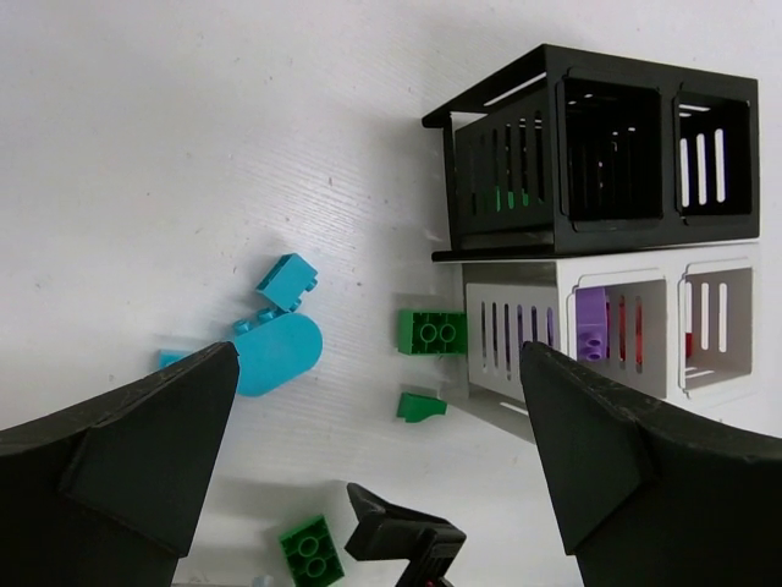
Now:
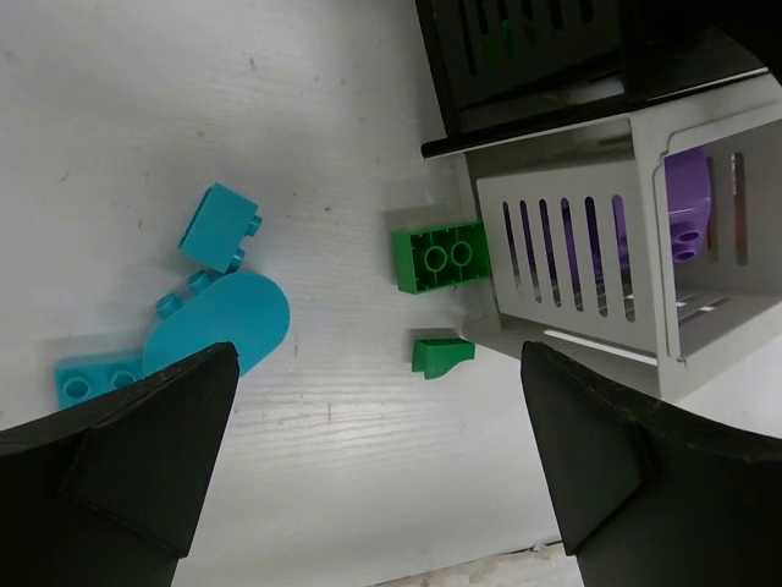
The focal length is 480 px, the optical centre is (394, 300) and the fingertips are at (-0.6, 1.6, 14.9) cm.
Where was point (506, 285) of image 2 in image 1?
[476, 362]
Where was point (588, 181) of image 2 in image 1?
[534, 296]
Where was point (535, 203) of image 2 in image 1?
[502, 306]
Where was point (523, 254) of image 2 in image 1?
[490, 341]
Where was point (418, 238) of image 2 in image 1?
[418, 316]
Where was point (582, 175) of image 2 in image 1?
[531, 292]
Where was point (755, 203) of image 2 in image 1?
[646, 332]
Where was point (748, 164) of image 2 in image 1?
[643, 305]
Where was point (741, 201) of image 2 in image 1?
[639, 328]
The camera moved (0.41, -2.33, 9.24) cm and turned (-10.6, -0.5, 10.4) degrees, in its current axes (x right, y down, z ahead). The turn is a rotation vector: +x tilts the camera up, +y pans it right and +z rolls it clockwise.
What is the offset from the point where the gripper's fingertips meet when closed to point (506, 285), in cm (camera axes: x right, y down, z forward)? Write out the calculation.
In image 1: (476, 362)
Lens distortion: small
Corrected for the turn = (476, 362) rotated by (10.6, 0.5, -10.4) degrees = (482, 257)
Disparity in y = 257 - 285 = -28 px
Pixels from centre = 257 - 300 = -43 px
Depth = (focal length * move down - pixels from centre * move ahead) / disparity = (480 * (-2.33) - (-43) * 9.24) / (-28) = (-1118.4 - (-397.32)) / (-28) = -721.08 / (-28) = 25.8 cm
Right of the camera = (x - centre x) * depth / focal length = (506 - 394) * 25.8 / 480 = 6.0 cm
Down from the camera = (y - centre y) * depth / focal length = (285 - 300) * 25.8 / 480 = -0.8 cm
Offset = (right, down, depth) - fingertips = (6.0, -0.8, 25.8) - (-0.6, 1.6, 14.9) = (6.6, -2.4, 10.9) cm
If I closed now, would that point be between the fingertips? no
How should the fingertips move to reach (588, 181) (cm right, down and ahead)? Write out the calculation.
In image 1: (534, 296)
Lens distortion: small
Corrected for the turn = (534, 296) rotated by (10.6, 0.5, -10.4) degrees = (531, 180)
Disparity in x = 531 - 588 = -57 px
Pixels from centre = 531 - 394 = 137 px
Depth = (focal length * move right - pixels from centre * move ahead) / disparity = (480 * 0.41 - 137 * 9.24) / (-57) = (196.8 - 1265.88) / (-57) = -1069.08 / (-57) = 18.8 cm
Right of the camera = (x - centre x) * depth / focal length = (588 - 394) * 18.8 / 480 = 7.6 cm
Down from the camera = (y - centre y) * depth / focal length = (181 - 300) * 18.8 / 480 = -4.7 cm
Offset = (right, down, depth) - fingertips = (7.6, -4.7, 18.8) - (-0.6, 1.6, 14.9) = (8.2, -6.3, 3.9) cm
If I closed now, would that point be between the fingertips? no
